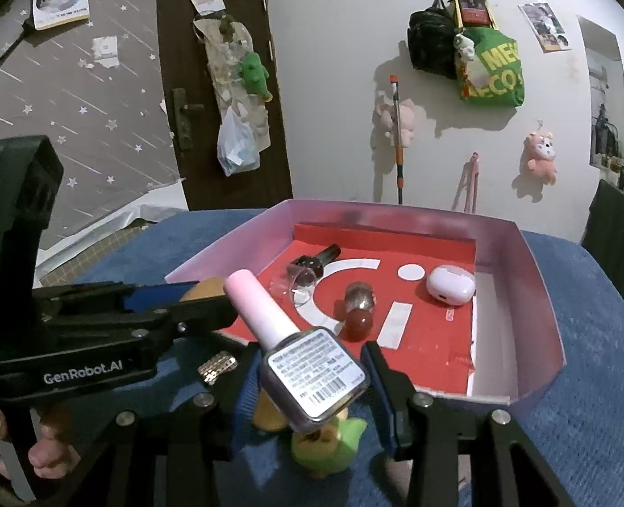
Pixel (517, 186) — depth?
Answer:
42.6 inches.
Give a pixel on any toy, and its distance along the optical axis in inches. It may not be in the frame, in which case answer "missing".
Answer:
(333, 442), 4.8 inches
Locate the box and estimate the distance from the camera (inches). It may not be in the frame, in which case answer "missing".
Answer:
(543, 291), 6.0 inches
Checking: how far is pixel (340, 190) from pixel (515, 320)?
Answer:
57.0 inches.
